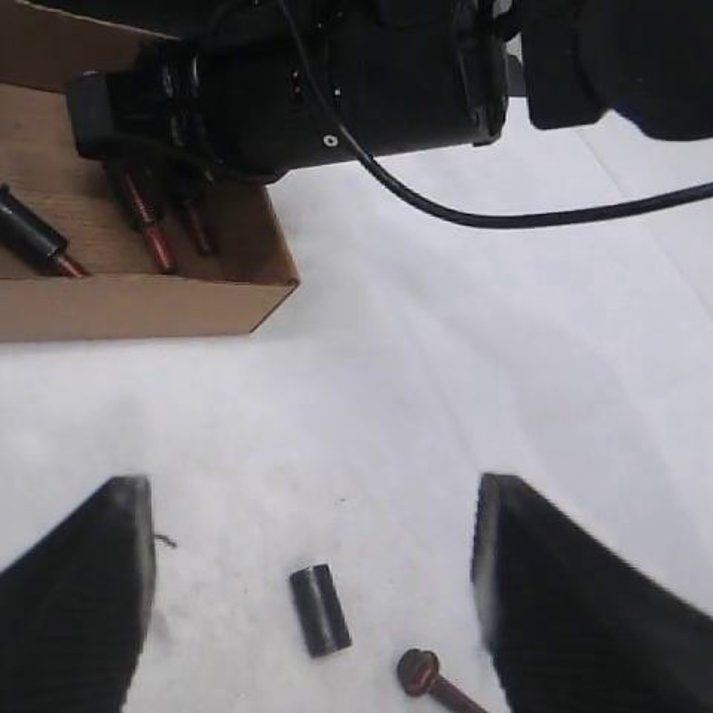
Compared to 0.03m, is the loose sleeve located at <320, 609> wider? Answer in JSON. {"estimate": false}
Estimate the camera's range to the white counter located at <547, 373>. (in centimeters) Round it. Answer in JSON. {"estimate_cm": 48}
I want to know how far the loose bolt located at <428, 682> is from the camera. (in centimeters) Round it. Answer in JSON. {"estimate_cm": 30}
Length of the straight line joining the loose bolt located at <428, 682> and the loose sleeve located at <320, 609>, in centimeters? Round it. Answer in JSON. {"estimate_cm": 6}
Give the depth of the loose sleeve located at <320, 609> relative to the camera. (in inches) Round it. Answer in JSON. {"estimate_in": 12}
